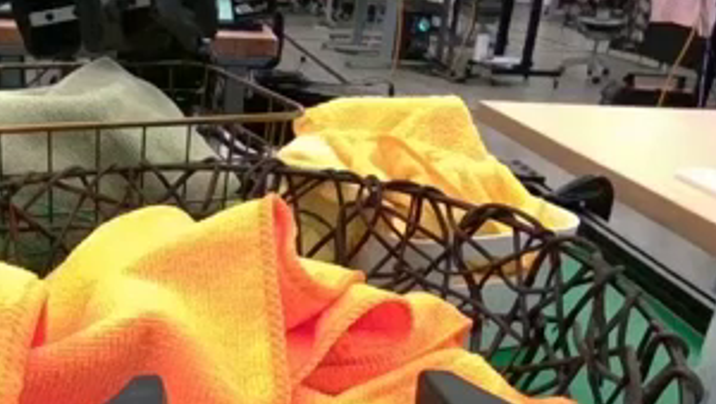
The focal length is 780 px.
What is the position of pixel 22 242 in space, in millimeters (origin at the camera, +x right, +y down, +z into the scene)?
(-182, 21, 398)

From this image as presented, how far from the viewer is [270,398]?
20.9 centimetres

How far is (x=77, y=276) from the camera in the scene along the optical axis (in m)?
0.23

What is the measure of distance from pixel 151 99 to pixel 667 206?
1.743 ft

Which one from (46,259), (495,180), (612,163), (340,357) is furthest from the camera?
(612,163)

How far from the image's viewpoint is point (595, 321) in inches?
12.89

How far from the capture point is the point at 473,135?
532mm

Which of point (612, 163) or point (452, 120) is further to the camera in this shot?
point (612, 163)

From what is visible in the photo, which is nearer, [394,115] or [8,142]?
[8,142]

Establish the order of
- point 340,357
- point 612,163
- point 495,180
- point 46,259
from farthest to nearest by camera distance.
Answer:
point 612,163
point 495,180
point 46,259
point 340,357

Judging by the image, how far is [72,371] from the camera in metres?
0.19

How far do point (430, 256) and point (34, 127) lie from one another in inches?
9.18

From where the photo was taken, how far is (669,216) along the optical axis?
31.65 inches

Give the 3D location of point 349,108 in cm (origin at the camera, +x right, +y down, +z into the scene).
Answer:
(-0.8, -6.0, 52.2)

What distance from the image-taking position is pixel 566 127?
1.10 metres

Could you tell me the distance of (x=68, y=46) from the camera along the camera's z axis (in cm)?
54.4

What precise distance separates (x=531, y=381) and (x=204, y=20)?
0.33m

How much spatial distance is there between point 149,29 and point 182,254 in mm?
358

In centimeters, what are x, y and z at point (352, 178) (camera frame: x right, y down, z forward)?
(-0.5, -1.2, 42.5)

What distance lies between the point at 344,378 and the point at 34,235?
233 mm

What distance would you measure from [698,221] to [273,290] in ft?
2.06

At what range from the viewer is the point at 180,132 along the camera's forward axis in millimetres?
473

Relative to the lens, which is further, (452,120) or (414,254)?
(452,120)
